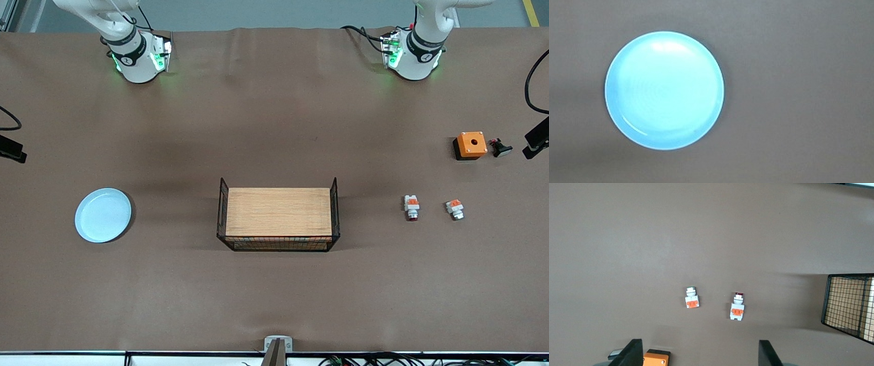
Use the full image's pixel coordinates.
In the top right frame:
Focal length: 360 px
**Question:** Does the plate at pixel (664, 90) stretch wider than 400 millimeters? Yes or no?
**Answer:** No

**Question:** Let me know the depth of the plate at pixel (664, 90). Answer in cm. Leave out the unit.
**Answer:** 56.9

